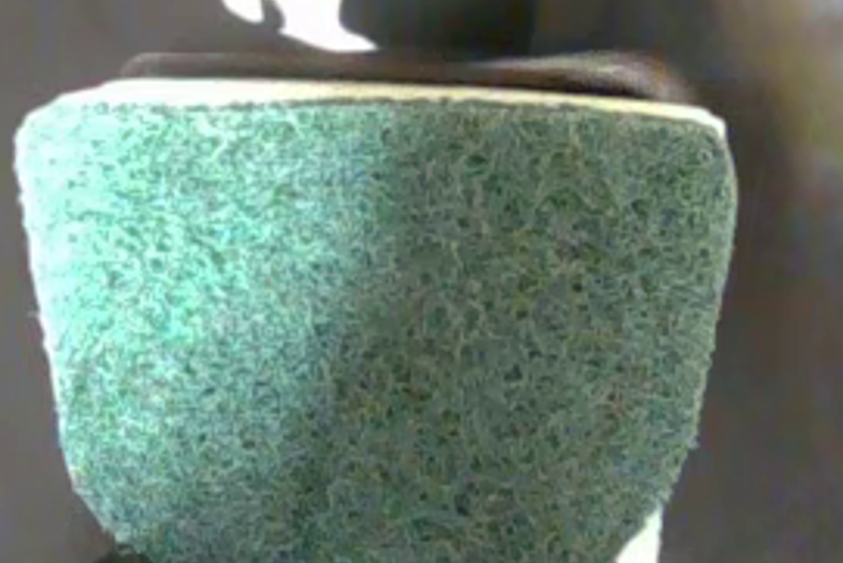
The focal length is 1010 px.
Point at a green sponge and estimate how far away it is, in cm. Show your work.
Location: (381, 275)
Edge pixels: (63, 438), (692, 438)
Apparent span = 692 - 63 = 629 px
Physical span ≈ 5.2 cm
Distance from the camera = focal length * physical span / apparent span = 1010 * 5.2 / 629 = 8.3 cm
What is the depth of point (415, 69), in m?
0.104
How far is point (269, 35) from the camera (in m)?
0.108
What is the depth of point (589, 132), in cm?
7.7
